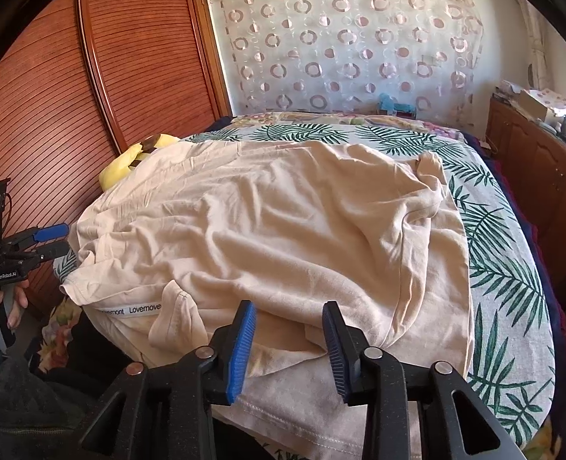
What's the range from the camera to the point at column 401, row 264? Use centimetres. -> It's about 15.6 centimetres away.
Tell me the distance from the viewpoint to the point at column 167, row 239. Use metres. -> Close to 0.242 metres.
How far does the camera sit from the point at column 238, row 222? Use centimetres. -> Maybe 23.7 centimetres.
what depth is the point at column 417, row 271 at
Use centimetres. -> It's 15.3 centimetres away.
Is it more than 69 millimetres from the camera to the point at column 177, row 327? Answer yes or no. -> yes
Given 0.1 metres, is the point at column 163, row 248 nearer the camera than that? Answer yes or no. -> no
